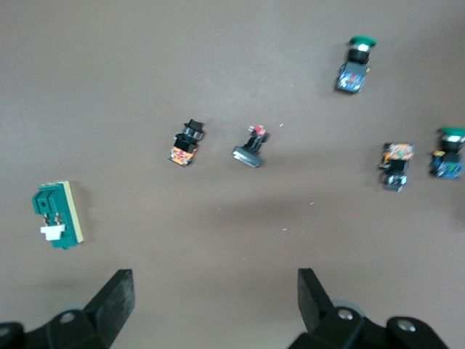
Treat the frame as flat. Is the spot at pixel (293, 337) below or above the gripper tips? Below
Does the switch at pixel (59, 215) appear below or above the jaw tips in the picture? Above
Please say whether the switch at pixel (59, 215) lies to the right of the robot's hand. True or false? False
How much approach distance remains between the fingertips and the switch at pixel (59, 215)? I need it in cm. 33.0 centimeters
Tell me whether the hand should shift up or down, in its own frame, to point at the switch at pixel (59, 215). Down
